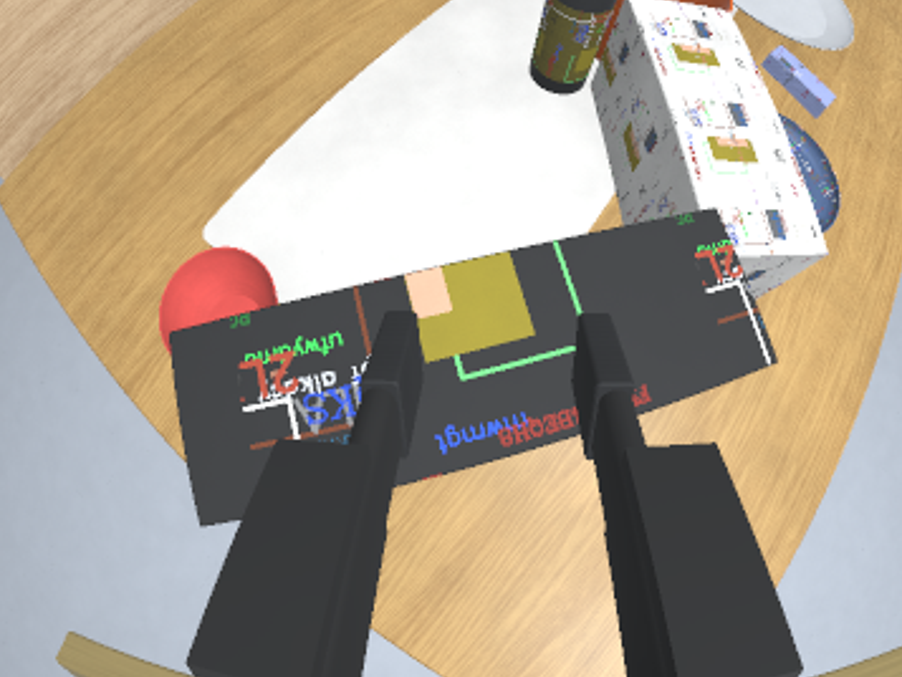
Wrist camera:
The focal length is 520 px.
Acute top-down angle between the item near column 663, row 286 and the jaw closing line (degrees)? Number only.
17

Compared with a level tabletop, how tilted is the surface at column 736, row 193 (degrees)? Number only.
0

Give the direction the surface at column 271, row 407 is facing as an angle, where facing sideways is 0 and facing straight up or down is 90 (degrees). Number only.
90

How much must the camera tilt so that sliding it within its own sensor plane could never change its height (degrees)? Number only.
14

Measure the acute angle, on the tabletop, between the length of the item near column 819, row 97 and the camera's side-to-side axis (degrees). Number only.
49

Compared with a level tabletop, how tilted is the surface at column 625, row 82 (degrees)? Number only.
90

